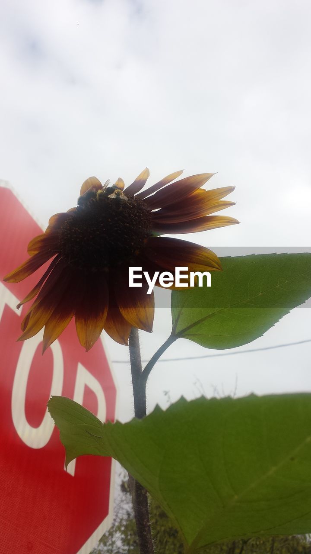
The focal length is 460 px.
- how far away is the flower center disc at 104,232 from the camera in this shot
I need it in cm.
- 24.1 centimeters.
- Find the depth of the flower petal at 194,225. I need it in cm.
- 25.4 centimeters.
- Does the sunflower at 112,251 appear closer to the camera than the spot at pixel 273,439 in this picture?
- No.
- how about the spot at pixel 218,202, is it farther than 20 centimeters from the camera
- Yes.
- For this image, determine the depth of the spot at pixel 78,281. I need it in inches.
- 10.0 inches.
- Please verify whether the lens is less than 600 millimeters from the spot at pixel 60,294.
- Yes.
